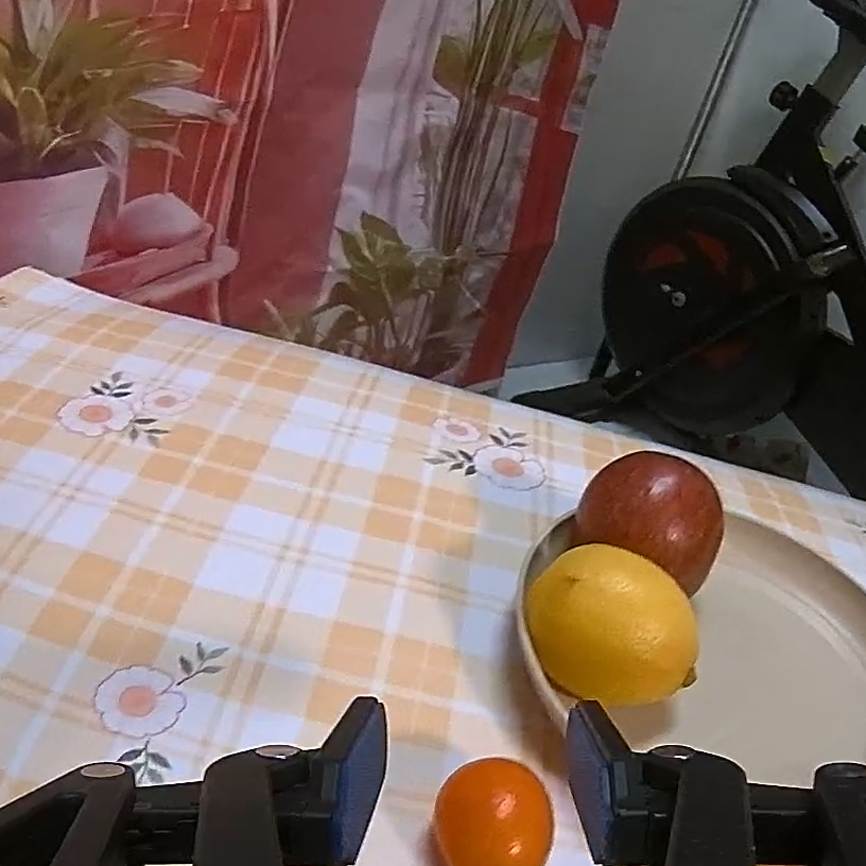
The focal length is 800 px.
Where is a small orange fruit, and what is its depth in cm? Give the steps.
Position in the image: (490, 804)
Edge pixels: (433, 825), (553, 825)
Size in the image = 553 - 433 = 120 px
True size ≈ 3.4 cm
Distance = focal length × true size / size in the image = 800 × 3.4 / 120 = 22.7 cm
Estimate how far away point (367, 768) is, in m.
0.13
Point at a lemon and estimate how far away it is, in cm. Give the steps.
Position in the image: (608, 623)
Edge pixels: (526, 624), (695, 624)
Size in the image = 695 - 526 = 169 px
True size ≈ 5.9 cm
Distance = focal length × true size / size in the image = 800 × 5.9 / 169 = 27.9 cm
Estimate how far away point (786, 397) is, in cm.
126.9
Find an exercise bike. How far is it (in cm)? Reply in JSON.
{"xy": [721, 282], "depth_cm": 128.2}
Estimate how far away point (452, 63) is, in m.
0.70
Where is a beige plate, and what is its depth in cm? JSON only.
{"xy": [809, 675], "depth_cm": 32.7}
